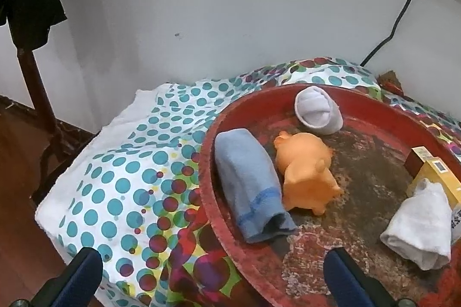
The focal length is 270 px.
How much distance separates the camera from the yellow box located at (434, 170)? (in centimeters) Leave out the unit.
19.4
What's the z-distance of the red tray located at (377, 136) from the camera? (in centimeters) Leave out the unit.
31.2
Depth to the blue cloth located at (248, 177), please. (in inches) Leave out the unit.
7.4
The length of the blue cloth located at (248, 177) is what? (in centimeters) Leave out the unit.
9.3
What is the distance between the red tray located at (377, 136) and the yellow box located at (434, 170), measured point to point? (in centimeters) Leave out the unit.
12.7
